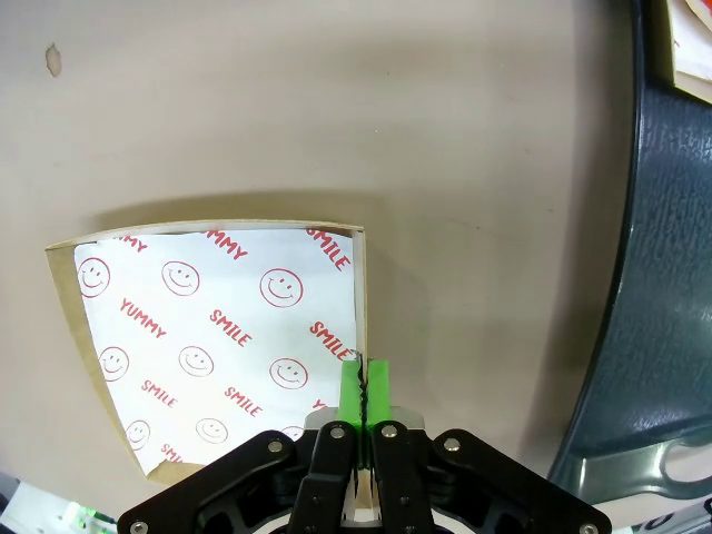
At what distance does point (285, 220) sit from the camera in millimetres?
138

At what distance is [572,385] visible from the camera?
17.1 cm

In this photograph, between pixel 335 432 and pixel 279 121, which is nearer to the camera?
pixel 335 432

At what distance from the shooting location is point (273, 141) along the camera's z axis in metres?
0.13

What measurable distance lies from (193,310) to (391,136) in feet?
0.35

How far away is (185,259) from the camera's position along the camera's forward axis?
0.489ft

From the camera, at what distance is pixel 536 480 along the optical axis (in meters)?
0.08

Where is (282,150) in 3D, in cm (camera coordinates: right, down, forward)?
(-2.8, -4.4, 13.4)

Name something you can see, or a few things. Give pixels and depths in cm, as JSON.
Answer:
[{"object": "large dark tray", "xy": [668, 277], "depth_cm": 14.2}, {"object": "empty lined box", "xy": [211, 334], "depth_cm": 16.4}]

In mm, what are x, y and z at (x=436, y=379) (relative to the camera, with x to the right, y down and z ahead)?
(33, 46, 173)

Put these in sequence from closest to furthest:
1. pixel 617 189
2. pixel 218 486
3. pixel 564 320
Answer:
pixel 218 486
pixel 617 189
pixel 564 320

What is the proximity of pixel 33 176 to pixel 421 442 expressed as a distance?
19.8cm

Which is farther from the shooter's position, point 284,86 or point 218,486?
point 284,86

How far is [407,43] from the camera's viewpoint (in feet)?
0.38

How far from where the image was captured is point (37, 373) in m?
0.20

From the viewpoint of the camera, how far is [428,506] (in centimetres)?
7.4

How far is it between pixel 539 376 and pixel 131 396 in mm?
193

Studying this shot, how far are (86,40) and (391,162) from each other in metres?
0.14
